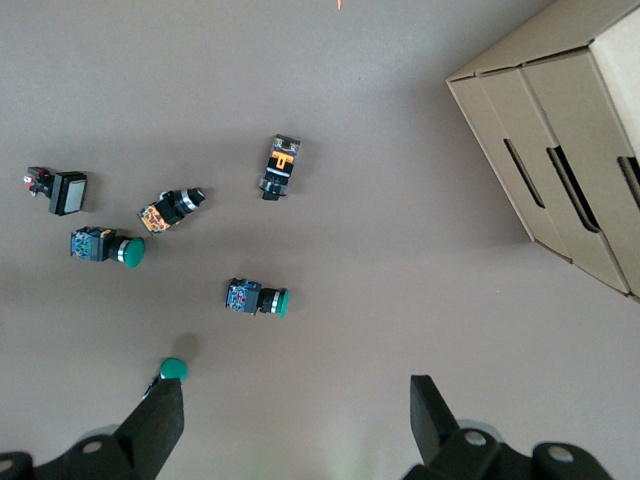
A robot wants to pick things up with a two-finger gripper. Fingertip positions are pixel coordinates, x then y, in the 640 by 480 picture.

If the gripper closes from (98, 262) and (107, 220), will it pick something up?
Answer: Yes

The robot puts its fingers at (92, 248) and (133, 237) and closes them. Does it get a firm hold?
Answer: No

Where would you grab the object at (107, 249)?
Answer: [[111, 263], [112, 222]]

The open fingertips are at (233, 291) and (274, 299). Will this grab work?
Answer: No

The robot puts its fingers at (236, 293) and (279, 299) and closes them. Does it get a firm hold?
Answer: No

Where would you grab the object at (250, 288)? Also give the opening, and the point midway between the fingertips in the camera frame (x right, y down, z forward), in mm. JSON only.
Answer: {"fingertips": [[246, 318], [271, 274]], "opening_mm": 75, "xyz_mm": [-86, 74, 520]}

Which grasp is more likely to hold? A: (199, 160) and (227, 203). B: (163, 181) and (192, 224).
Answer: B

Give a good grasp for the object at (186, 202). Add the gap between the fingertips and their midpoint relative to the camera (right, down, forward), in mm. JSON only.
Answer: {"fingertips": [[160, 184], [189, 224]], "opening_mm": 59, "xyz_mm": [-182, -45, 477]}

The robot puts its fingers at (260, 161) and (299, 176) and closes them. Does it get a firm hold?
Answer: Yes

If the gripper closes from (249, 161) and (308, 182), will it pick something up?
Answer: Yes

